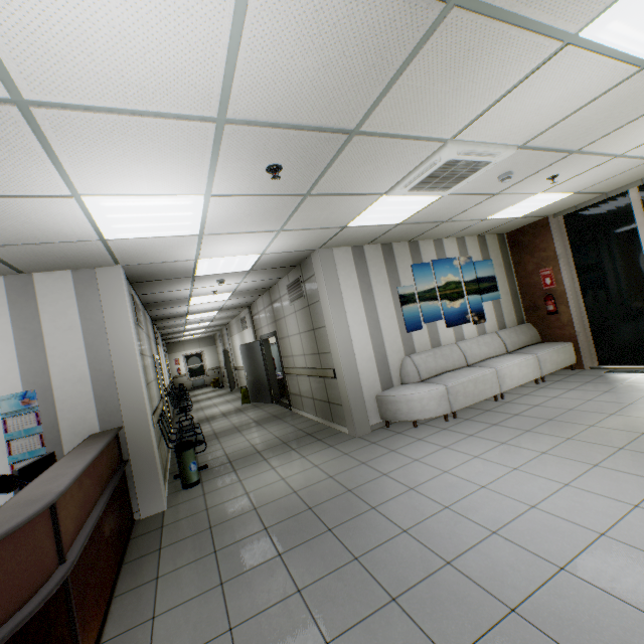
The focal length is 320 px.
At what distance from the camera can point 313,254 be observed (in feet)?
18.9

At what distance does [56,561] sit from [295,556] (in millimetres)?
1700

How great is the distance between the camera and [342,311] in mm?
5637

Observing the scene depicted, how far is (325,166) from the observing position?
2.89m

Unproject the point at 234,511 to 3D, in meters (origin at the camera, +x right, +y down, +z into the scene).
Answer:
(-1.02, 2.23, 3.78)

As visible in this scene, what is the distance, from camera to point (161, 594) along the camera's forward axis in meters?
2.65

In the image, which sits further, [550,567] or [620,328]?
[620,328]

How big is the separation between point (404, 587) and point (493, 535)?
85cm

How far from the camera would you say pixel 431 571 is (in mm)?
2312

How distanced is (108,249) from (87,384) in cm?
174

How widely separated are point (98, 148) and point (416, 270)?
5.48 metres

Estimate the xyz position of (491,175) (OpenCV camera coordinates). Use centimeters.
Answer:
(206, -178, 392)

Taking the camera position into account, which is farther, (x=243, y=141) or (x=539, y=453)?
(x=539, y=453)

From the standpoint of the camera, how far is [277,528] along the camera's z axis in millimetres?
3246

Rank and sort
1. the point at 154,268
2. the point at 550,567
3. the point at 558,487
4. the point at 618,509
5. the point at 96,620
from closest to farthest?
the point at 550,567, the point at 96,620, the point at 618,509, the point at 558,487, the point at 154,268

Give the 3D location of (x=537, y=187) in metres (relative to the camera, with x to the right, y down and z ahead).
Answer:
(3.19, -1.98, 4.76)

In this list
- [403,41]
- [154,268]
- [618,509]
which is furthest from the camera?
[154,268]

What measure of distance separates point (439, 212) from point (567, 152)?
5.37ft

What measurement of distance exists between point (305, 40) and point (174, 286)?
17.3 ft

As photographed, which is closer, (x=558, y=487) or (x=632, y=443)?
(x=558, y=487)

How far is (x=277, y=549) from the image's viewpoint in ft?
9.55

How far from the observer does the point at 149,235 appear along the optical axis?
359cm

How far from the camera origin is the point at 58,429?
3.90m
